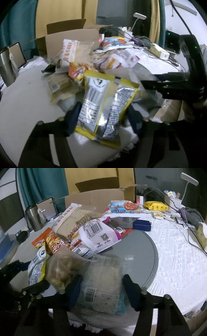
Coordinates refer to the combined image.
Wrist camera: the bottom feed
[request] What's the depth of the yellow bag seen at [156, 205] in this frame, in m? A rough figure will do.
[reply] 0.30 metres
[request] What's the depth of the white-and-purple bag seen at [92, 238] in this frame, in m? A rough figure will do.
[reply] 0.13 metres
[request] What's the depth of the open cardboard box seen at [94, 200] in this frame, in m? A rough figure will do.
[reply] 0.29 metres
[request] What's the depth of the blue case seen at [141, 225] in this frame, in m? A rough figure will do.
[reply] 0.22 metres
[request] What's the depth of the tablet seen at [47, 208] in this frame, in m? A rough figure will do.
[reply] 0.42 metres
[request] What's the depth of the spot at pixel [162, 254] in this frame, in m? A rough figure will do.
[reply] 0.15 metres
